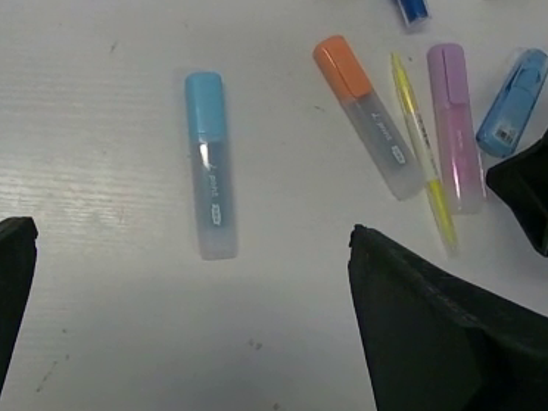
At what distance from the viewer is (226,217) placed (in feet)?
1.188

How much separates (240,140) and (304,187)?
0.052m

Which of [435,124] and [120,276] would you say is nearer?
[120,276]

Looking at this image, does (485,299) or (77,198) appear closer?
(485,299)

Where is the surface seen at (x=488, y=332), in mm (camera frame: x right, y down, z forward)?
(29, 17, 83)

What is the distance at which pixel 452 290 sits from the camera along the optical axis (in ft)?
0.331

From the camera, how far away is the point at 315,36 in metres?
0.397

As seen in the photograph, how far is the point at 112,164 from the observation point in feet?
1.173

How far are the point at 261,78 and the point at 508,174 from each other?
0.166m

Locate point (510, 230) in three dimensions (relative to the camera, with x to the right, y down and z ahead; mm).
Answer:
(161, 16, 417)

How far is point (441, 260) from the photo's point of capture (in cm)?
40.4

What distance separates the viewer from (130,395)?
350mm

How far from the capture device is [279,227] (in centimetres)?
38.0

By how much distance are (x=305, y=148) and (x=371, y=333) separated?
0.875 ft

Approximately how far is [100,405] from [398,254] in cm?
28.2

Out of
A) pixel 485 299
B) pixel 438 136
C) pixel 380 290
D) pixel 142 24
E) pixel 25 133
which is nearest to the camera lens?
pixel 485 299

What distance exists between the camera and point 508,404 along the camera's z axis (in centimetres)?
7.2

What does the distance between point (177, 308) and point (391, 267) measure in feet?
0.862

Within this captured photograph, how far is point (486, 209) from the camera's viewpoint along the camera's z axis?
1.360 ft

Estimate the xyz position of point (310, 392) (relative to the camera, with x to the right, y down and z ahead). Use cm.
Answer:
(2.2, 11.7, 37.6)

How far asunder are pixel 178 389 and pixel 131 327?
0.156ft

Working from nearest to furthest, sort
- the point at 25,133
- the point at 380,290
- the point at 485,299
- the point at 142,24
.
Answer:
the point at 485,299 < the point at 380,290 < the point at 25,133 < the point at 142,24

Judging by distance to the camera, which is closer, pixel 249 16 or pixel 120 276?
pixel 120 276
